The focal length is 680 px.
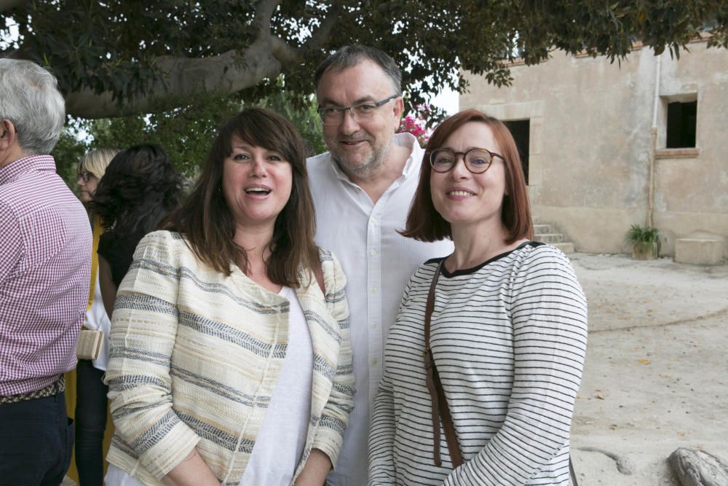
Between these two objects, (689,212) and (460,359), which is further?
(689,212)

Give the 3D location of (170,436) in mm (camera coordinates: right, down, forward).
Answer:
(-519, 518, 1832)

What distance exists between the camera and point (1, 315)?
211cm

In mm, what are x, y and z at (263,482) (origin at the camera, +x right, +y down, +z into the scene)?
(-292, 694, 1977)

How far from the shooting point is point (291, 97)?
930cm

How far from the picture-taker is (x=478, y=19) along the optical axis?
7812mm

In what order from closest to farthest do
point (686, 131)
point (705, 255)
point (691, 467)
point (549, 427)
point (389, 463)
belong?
point (549, 427) < point (389, 463) < point (691, 467) < point (705, 255) < point (686, 131)

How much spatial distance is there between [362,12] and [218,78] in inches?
88.6

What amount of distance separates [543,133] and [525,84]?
132cm

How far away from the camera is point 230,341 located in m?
1.92

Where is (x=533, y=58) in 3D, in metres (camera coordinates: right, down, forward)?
(2.09, -2.27, 8.41)

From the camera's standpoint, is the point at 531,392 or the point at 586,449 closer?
the point at 531,392

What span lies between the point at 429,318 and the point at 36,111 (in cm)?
146

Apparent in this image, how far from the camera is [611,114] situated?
1566 cm

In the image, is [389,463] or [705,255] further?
[705,255]

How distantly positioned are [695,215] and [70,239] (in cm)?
1487

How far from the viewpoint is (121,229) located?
3.38m

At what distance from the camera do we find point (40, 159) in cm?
227

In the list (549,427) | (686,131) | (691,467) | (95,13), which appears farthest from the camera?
(686,131)

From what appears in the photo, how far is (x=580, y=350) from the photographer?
1637 mm

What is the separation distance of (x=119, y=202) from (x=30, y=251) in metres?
1.41

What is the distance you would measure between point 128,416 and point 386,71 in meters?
1.53

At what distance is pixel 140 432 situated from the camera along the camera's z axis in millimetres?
1823
